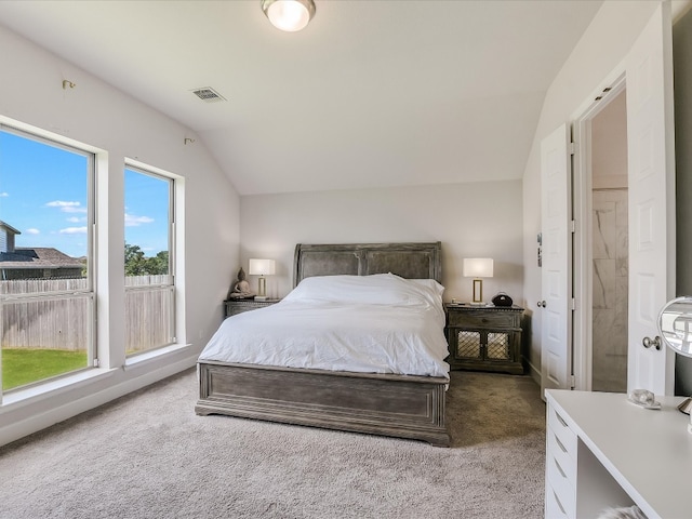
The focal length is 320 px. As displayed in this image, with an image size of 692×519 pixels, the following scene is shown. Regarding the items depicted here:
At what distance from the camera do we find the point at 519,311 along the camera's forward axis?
12.0 ft

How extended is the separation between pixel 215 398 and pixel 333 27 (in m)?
2.99

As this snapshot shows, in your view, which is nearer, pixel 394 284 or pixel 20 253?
pixel 20 253

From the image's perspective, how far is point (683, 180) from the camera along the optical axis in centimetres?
140

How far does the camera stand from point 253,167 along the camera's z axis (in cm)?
457

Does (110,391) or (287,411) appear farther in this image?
(110,391)

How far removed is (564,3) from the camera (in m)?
2.13

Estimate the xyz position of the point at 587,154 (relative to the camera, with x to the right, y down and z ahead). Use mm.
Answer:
(1929, -841, 2557)

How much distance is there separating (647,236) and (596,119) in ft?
7.41

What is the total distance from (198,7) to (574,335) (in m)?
3.61

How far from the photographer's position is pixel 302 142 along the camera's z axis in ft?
13.4

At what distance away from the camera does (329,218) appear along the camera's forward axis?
189 inches

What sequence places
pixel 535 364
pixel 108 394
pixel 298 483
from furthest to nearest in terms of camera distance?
pixel 535 364
pixel 108 394
pixel 298 483

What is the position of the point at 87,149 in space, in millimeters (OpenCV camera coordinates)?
(-2364, -1002, 2924)

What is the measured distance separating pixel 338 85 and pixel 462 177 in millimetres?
2102

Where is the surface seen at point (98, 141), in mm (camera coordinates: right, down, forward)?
(-2230, -1068, 2891)

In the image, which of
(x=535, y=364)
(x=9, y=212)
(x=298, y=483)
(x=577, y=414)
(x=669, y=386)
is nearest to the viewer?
(x=577, y=414)

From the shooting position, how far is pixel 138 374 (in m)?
3.26

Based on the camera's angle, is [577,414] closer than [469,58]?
Yes

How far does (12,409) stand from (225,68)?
9.91 ft

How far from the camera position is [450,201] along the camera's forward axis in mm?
4383

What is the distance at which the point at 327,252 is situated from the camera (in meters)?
4.69

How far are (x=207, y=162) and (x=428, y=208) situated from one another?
3084 millimetres
